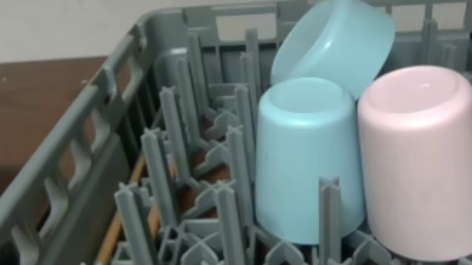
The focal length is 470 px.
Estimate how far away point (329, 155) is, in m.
0.26
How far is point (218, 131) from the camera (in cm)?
42.5
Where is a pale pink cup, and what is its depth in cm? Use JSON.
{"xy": [426, 161], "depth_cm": 21.7}
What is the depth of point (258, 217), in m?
0.30
